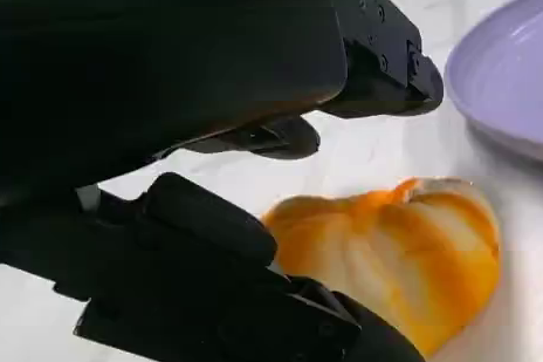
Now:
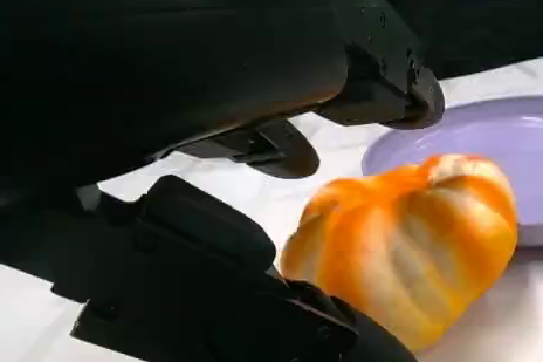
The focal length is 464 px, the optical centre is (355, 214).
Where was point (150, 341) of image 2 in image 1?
on the gripper
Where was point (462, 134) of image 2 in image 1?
out of view
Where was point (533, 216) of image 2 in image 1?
out of view
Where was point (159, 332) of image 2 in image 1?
on the gripper
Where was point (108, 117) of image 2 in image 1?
on the gripper
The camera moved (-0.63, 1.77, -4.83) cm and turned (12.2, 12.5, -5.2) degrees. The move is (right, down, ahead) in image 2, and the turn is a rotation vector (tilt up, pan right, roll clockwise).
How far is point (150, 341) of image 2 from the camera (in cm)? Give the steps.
In image 1: it moves with the camera, so can't triangulate
Estimated depth: about 8.6 cm
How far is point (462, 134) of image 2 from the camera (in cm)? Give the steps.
In image 1: out of view, so can't triangulate
Estimated depth: about 36.6 cm
